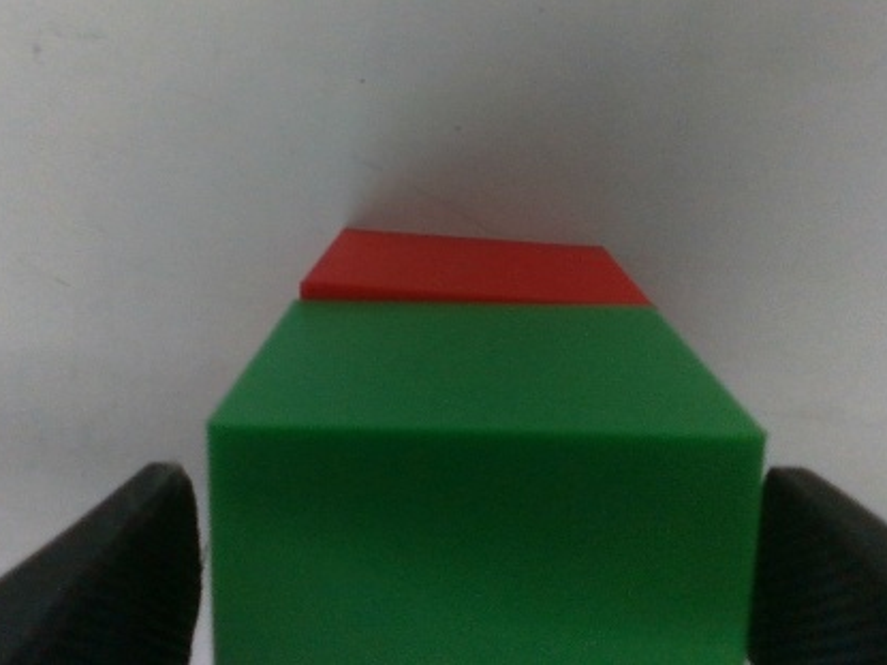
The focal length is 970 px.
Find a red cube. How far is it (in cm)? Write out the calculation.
Location: (471, 268)
Edge pixels: (317, 264), (623, 271)
Span in the image = sqrt((623 - 317)^2 + (271 - 264)^2) = 306 px
Physical span: about 5.3 cm
Depth = focal length * physical span / span in the image = 970 * 5.3 / 306 = 16.8 cm
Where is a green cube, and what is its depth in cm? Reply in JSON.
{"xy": [479, 473], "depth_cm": 10.1}
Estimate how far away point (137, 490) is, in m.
0.108
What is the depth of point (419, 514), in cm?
10.2
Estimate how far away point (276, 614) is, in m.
0.105
